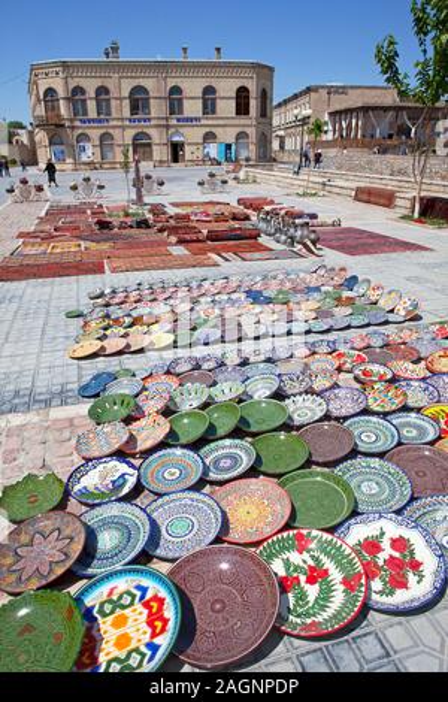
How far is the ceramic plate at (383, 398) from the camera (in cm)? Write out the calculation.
Edges: (366, 398), (407, 398)
True size ≈ 38.8 cm
Size in the image = 407 - 366 = 41 px
Focal length ≈ 460 px
Distance from the camera = focal length × true size / size in the image = 460 × 38.8 / 41 = 435.3 cm
